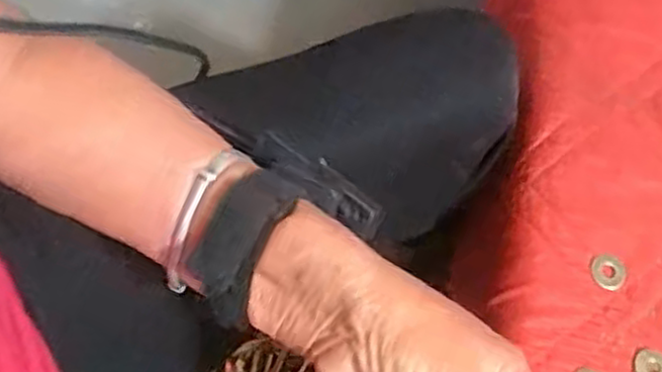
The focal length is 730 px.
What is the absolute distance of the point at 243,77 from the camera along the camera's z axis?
1.519ft

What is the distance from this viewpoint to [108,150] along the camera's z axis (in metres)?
0.323

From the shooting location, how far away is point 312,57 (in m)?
0.456

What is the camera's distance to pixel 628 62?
1.613 feet

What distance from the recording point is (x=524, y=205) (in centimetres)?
44.6

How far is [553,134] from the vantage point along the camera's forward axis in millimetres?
463

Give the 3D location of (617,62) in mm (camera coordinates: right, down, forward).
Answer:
(202, -87, 490)

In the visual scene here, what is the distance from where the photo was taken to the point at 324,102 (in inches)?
18.14

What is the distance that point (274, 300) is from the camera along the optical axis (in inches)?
12.26

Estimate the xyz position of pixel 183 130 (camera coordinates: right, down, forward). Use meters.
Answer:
(-0.063, -0.024, 0.328)

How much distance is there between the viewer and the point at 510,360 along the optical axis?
29.5cm
